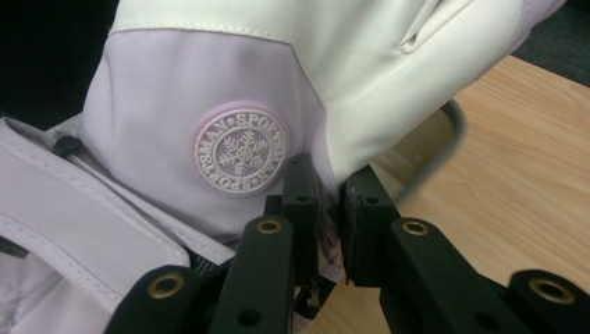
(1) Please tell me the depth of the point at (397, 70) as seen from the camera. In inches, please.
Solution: 3.3 inches
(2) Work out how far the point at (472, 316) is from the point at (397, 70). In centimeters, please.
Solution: 6.2 centimeters
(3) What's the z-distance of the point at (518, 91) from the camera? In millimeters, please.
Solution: 323 millimeters
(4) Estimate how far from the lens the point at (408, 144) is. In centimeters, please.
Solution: 27.7 centimeters
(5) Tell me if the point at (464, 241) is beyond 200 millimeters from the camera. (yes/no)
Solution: Yes
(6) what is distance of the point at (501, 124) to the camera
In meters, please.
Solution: 0.303 meters
